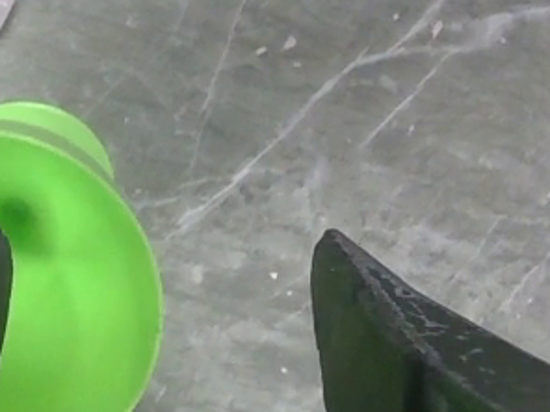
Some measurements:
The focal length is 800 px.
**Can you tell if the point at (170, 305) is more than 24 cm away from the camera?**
Yes

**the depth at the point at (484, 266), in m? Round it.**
About 0.39 m

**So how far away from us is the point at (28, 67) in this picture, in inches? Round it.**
About 13 in

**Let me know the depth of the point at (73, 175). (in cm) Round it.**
About 18 cm

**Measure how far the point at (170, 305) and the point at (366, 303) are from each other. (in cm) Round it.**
About 26 cm

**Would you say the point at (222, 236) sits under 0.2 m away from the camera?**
No

